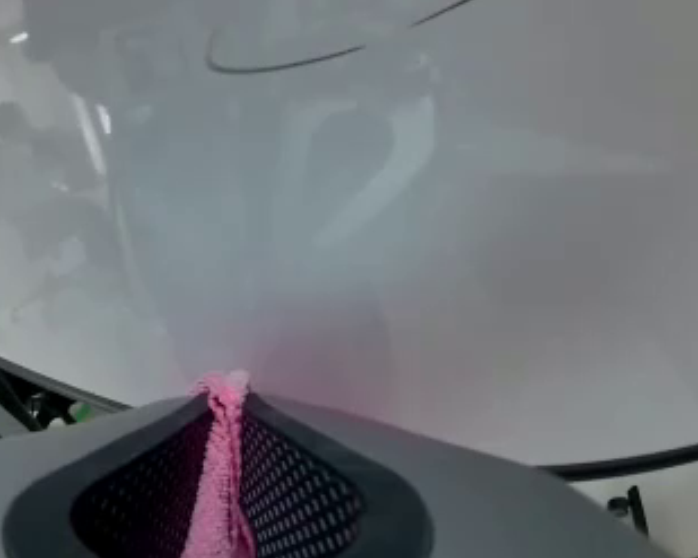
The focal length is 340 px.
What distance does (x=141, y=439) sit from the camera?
69mm

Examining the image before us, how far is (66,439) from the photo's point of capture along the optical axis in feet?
0.187

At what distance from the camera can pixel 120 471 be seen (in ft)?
0.182

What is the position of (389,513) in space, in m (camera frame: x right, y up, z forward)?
(0.009, -0.041, 0.058)

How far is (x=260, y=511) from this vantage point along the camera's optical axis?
0.093 metres

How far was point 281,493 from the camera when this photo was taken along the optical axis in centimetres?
8.7

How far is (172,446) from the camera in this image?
0.078 m

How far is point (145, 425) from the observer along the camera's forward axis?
0.250 ft

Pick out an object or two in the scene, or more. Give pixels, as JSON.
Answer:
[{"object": "cloth", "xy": [202, 543]}]

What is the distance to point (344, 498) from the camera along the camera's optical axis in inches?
2.72
